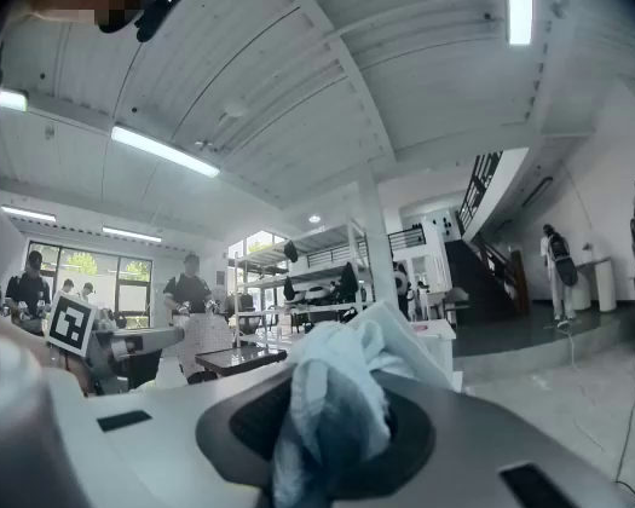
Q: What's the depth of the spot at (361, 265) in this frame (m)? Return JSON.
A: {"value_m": 1.98}
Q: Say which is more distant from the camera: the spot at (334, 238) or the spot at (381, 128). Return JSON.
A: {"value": "spot at (334, 238)"}
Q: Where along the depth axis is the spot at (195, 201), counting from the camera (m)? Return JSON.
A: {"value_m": 2.82}
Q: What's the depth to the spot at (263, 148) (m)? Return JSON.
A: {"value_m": 2.05}
